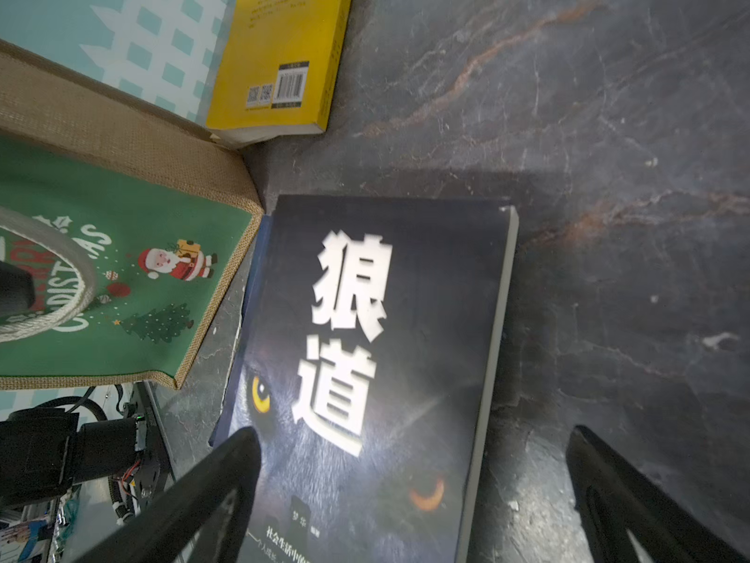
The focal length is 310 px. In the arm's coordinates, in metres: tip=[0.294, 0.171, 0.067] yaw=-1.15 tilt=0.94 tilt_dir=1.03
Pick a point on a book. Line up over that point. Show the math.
Book: at (361, 382)
Going straight down, the gripper lands at: (460, 437)
Error right in the picture ~ -0.048 m
Error up in the picture ~ 0.016 m
Picture right, in the arm's axes = (cos(yaw), sin(yaw)) = (cos(-1.15), sin(-1.15)) = (0.408, -0.913)
Picture up, in the arm's axes = (-sin(yaw), cos(yaw)) = (0.913, 0.408)
Move = error right * picture right + error up * picture up = -0.048 * (0.408, -0.913) + 0.016 * (0.913, 0.408) = (-0.005, 0.050) m
New position = tip + move = (0.294, 0.171) + (-0.005, 0.050) = (0.289, 0.221) m
Distance to move = sqrt((-0.005)**2 + 0.050**2) = 0.050 m
Lined up already (within 0.02 m)? 0.050 >= 0.02, so no
